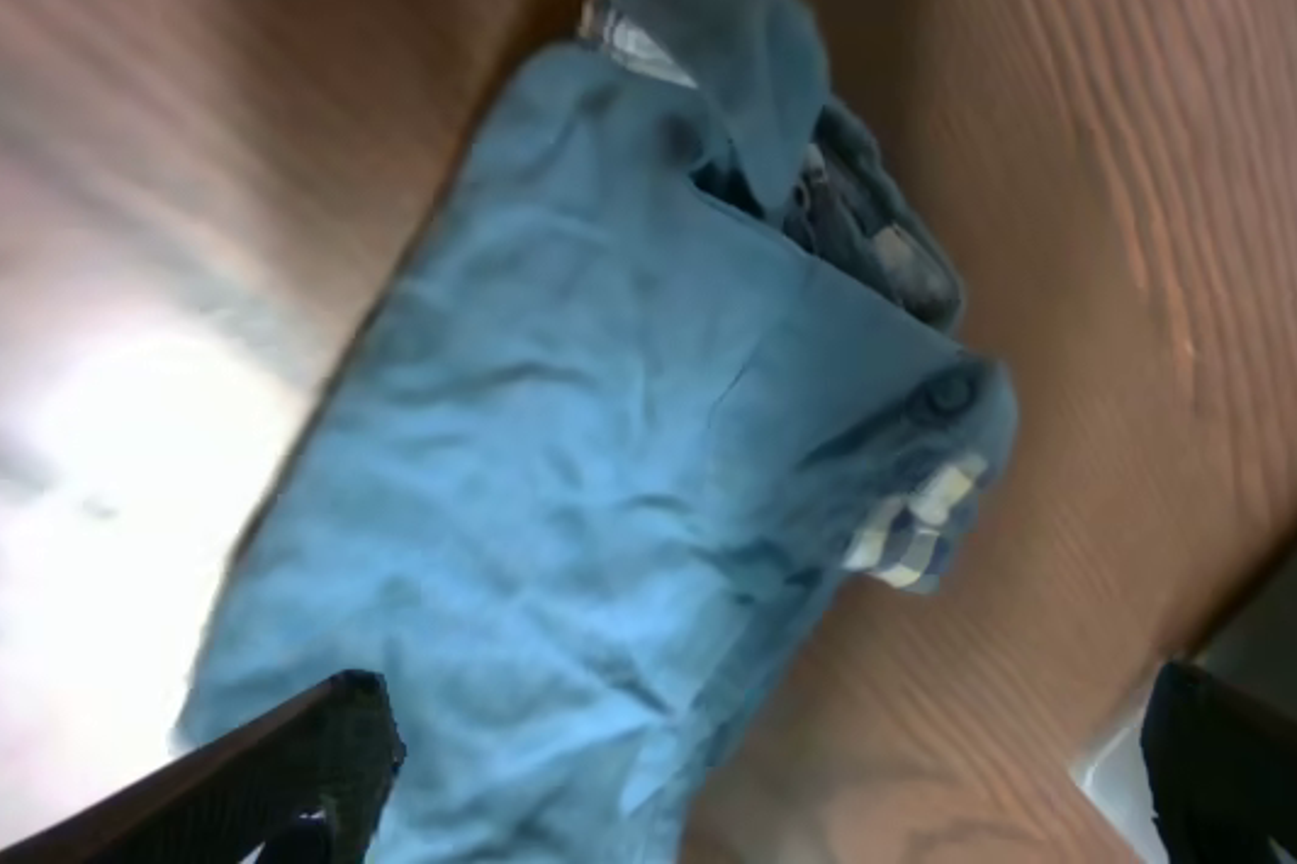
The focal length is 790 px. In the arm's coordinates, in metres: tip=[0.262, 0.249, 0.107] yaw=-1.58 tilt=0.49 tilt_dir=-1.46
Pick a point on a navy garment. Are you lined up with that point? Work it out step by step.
Navy garment: at (643, 412)
Spot straight below the gripper: (541, 426)
Error right in the image ≈ 0.023 m
Error up in the image ≈ 0.000 m
Image right, in the arm's axes = (cos(yaw), sin(yaw)) = (cos(-1.58), sin(-1.58)) = (-0.009, -1.000)
Image up, in the arm's axes = (-sin(yaw), cos(yaw)) = (1.000, -0.009)
Move = error right × image right + error up × image up = 0.023 × (-0.009, -1.000) + 0.000 × (1.000, -0.009) = (0.000, -0.023) m
Target = tip + move = (0.262, 0.249) + (0.000, -0.023) = (0.262, 0.226) m
Distance to move = √(0.000² + (-0.023)²) = 0.023 m
Lined up (within 0.02 m)? 0.023 ≥ 0.02, so no
